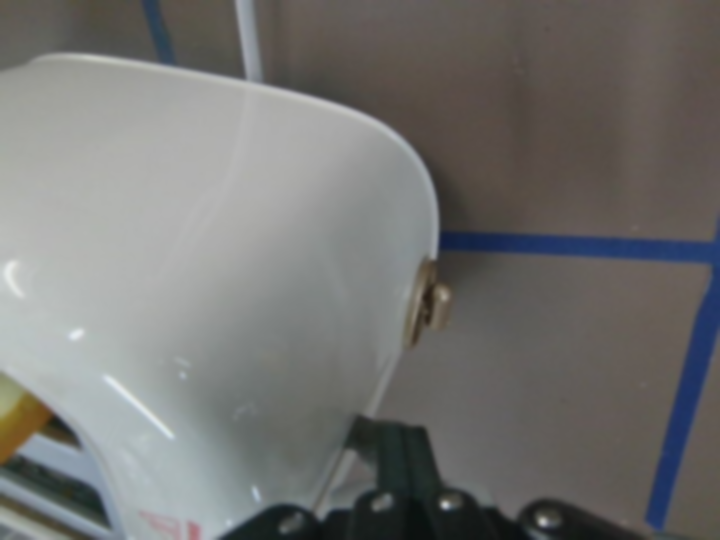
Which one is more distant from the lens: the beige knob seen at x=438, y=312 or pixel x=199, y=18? pixel x=199, y=18
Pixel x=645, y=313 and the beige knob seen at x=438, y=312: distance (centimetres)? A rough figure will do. 11 centimeters
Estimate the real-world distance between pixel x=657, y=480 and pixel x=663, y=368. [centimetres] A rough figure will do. 8 centimeters
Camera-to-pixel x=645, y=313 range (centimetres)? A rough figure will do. 24 centimeters
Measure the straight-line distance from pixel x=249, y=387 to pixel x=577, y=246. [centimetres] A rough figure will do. 17 centimeters
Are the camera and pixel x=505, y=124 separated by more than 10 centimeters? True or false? true
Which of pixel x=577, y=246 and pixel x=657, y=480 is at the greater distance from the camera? pixel x=657, y=480
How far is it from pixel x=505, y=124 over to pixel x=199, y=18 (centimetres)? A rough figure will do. 14 centimeters
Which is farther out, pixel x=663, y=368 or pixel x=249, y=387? pixel x=663, y=368
